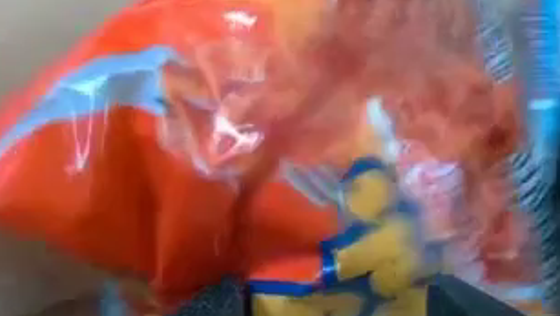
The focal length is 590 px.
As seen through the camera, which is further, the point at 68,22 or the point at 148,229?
the point at 68,22

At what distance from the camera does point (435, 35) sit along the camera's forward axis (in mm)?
118

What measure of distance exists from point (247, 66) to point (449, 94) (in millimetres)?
44

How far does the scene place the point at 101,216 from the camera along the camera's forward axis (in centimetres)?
9.2

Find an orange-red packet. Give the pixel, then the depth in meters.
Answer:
[263, 136], 0.098 meters

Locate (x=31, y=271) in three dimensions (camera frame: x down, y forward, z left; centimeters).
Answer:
(2.3, 11.9, 5.0)

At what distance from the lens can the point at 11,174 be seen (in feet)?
0.295

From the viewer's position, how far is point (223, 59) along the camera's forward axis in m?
0.097

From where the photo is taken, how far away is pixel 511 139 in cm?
12.8

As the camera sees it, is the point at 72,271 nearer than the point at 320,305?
No

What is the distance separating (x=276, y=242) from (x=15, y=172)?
4.3 cm

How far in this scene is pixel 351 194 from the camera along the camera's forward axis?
0.103m

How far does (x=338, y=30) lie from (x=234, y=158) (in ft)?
0.101

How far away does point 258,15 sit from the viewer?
101 mm

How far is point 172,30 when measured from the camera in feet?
0.317

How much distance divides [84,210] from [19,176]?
0.036ft

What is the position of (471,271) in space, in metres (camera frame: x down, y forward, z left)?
(0.023, 0.118, -0.039)

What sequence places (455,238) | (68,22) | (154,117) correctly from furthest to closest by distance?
1. (68,22)
2. (455,238)
3. (154,117)
